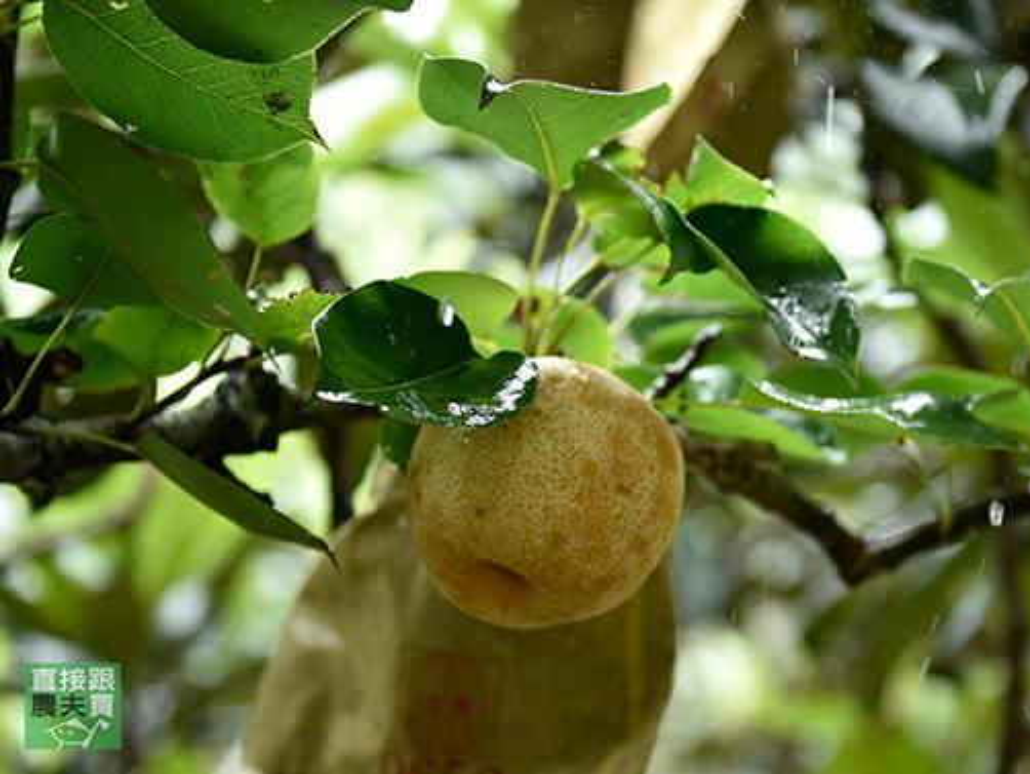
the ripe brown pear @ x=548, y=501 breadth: 8.7 cm
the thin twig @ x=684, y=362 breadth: 0.7 cm
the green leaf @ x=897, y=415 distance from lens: 55.5 cm
